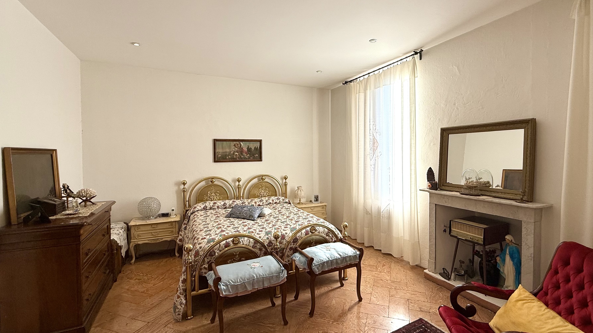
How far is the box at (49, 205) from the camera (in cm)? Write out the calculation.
Edges: (37, 204), (65, 204)
Actual span parallel to the image plane ~ 26.3 cm
Apparent span = 65 - 37 = 28 px
Focal length ~ 270 px
Distance = focal length * actual span / apparent span = 270 * 26.3 / 28 = 253.6 cm
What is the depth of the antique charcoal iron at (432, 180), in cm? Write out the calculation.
Edges: (430, 167), (433, 189)
Actual span parallel to the image plane ~ 27.7 cm
Apparent span = sqrt((433 - 430)**2 + (189 - 167)**2) = 22 px
Distance = focal length * actual span / apparent span = 270 * 27.7 / 22 = 340.0 cm
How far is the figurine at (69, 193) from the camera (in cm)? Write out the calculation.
Edges: (61, 185), (68, 206)
Actual span parallel to the image plane ~ 23.3 cm
Apparent span = sqrt((68 - 61)**2 + (206 - 185)**2) = 22 px
Distance = focal length * actual span / apparent span = 270 * 23.3 / 22 = 286.0 cm
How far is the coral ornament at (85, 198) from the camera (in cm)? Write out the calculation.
Edges: (74, 194), (96, 194)
Actual span parallel to the image plane ~ 23.8 cm
Apparent span = 96 - 74 = 22 px
Distance = focal length * actual span / apparent span = 270 * 23.8 / 22 = 292.1 cm
